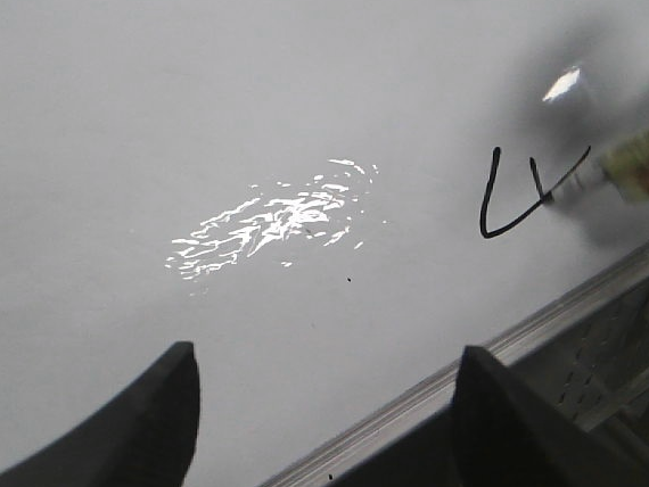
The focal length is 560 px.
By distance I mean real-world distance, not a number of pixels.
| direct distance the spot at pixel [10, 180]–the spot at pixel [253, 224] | 10.6 cm |
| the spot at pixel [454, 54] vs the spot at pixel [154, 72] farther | the spot at pixel [454, 54] |
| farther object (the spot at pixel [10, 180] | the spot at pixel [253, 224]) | the spot at pixel [253, 224] |
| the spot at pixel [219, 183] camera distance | 27.1 cm |
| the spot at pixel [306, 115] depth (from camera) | 28.4 cm |
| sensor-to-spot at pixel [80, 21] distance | 24.9 cm |
